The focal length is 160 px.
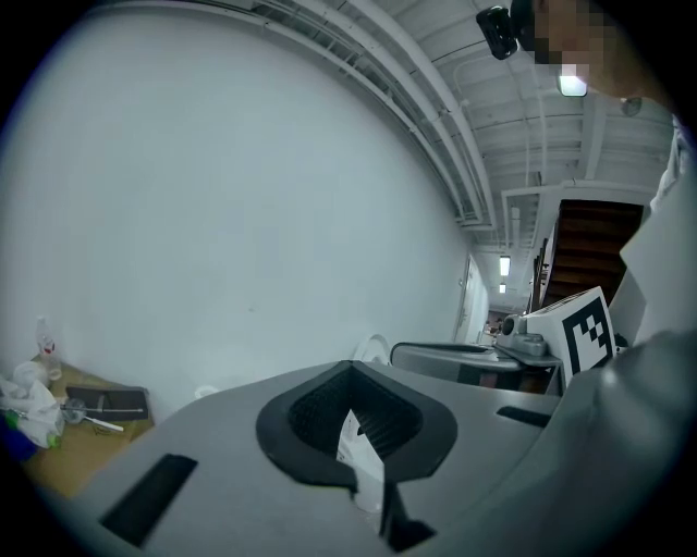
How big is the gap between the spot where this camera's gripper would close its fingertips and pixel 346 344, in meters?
0.83

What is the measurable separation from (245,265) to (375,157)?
3.221 feet

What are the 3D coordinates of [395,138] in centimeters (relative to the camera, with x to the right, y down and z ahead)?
(35.8, -109.3, 102.7)

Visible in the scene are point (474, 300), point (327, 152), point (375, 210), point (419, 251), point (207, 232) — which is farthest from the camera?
point (474, 300)

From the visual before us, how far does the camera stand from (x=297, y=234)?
664 mm

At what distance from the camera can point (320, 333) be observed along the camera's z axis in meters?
0.77

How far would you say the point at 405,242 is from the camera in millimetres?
1159

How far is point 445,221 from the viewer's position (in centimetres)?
166.2

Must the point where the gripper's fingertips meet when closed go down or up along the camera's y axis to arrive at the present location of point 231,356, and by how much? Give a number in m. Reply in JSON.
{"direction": "down", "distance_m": 0.246}

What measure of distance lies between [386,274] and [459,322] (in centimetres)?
206.3

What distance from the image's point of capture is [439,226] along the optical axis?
1545 mm

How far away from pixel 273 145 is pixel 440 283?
1808 mm

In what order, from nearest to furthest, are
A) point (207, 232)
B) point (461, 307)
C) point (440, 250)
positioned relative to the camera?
point (207, 232), point (440, 250), point (461, 307)

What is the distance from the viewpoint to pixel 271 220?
1.936ft

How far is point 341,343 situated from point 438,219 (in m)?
1.51

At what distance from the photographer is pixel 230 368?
1.688 feet

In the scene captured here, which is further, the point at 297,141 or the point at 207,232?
the point at 297,141

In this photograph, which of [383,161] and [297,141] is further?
[383,161]

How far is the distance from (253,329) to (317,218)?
54.3cm

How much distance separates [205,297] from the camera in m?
0.46

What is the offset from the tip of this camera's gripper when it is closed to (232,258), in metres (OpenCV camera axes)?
(-0.427, -0.127, 0.404)

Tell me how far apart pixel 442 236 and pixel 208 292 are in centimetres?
194.9

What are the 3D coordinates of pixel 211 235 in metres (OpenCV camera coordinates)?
(-0.475, -0.150, 0.461)

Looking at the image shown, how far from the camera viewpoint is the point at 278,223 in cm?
60.7

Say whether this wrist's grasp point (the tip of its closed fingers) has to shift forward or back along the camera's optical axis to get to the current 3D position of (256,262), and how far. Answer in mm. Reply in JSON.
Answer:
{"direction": "forward", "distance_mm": 461}

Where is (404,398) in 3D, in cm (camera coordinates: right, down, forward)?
(2.4, 5.3, 6.1)

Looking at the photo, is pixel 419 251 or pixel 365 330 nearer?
pixel 365 330
